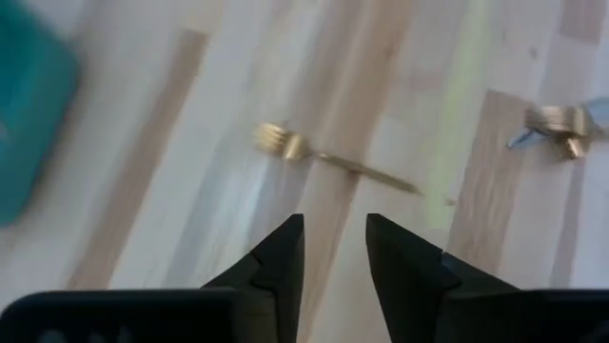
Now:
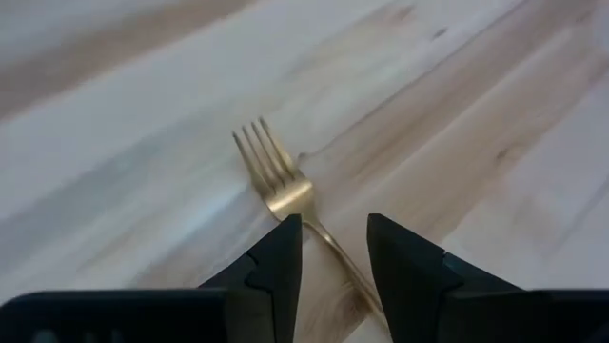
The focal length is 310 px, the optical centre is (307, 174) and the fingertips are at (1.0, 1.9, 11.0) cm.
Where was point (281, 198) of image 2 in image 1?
[288, 150]
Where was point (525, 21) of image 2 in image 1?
out of view
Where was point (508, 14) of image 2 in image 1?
out of view
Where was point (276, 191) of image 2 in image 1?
[283, 148]
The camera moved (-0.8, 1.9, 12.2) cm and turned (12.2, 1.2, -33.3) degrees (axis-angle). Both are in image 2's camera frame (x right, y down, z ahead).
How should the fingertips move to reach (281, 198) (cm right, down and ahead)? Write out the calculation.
In image 1: (288, 150)
Lens distortion: small
With the camera's turn undone = (288, 150) rotated by (-12.2, -1.2, 33.3) degrees = (279, 204)
Disparity in y = 204 − 198 = 6 px, too small to triangulate
Estimated depth ≈ 15.3 cm
Right of the camera = (x − centre x) × depth ÷ focal length = (281 − 307) × 15.3 ÷ 310 = -1.3 cm
Down from the camera = (y − centre y) × depth ÷ focal length = (198 − 174) × 15.3 ÷ 310 = 1.2 cm
Offset = (right, down, depth) − fingertips = (-1.3, 1.2, 15.3) − (1.0, 1.9, 11.0) = (-2.3, -0.7, 4.3) cm
Between the fingers? no
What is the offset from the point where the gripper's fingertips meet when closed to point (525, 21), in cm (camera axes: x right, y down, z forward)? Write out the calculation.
In image 1: out of view, so can't triangulate
Estimated depth ≈ 22.6 cm
Right of the camera ≈ 16.2 cm
Down from the camera ≈ -11.3 cm
Offset = (right, down, depth) − fingertips = (16.2, -11.3, 22.6) − (1.0, 1.9, 11.0) = (15.2, -13.2, 11.6) cm
Between the fingers? no
